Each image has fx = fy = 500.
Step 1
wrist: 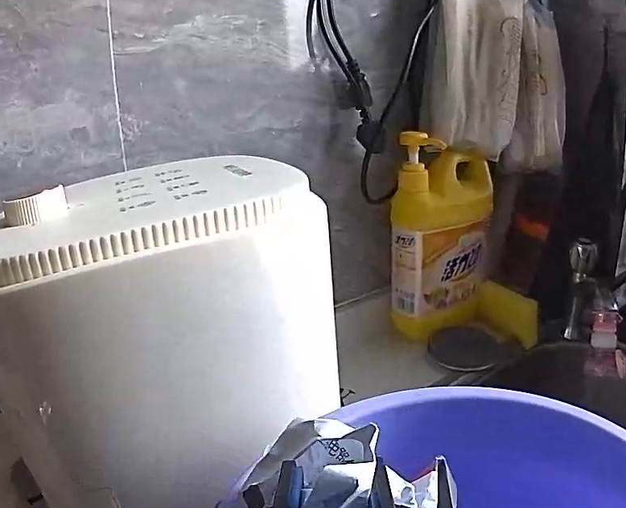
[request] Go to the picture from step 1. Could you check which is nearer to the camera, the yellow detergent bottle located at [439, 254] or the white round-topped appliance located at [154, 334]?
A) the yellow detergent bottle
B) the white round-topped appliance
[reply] B
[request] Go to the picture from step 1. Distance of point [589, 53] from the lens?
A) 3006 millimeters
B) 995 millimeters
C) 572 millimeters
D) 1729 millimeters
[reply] C
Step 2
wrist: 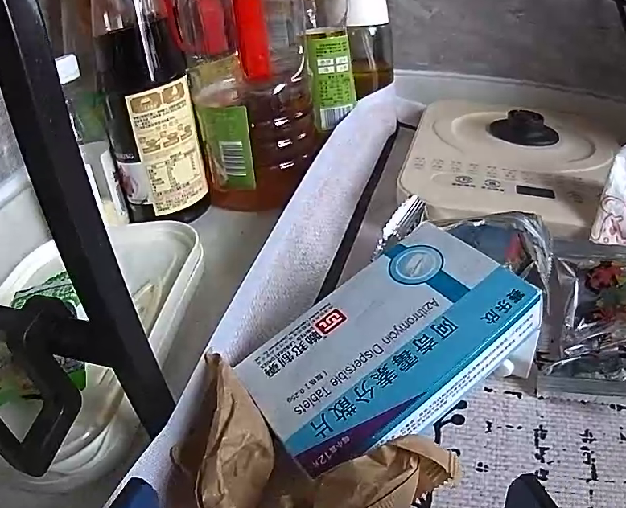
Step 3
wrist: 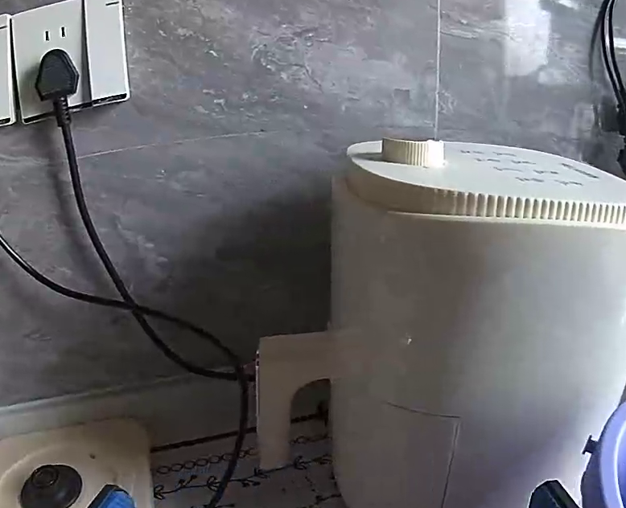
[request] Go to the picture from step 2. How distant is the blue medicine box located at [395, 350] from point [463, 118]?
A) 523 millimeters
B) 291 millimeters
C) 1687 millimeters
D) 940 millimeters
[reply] B
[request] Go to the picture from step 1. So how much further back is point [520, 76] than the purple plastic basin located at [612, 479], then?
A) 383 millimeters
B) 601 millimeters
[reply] A
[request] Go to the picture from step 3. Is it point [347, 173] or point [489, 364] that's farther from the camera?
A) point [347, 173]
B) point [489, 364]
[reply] A
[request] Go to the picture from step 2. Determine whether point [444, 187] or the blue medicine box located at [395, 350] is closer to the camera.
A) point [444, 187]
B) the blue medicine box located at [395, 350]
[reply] B
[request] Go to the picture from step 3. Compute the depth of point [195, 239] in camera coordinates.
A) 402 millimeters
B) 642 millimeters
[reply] A
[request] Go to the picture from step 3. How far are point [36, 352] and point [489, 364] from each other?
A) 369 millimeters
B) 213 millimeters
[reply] A
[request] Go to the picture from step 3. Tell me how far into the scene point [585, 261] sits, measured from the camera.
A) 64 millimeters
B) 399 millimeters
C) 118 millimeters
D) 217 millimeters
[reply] D
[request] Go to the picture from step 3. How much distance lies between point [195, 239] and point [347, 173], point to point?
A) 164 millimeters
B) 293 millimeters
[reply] A
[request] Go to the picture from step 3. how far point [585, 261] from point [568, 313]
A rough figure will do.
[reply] 29 millimeters
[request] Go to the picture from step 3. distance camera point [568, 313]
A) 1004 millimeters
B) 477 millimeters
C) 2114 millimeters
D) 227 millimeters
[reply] D
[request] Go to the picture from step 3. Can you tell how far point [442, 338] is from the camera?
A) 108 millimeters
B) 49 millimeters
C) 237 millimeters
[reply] C
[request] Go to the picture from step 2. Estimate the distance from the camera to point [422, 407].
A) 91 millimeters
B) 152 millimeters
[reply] B
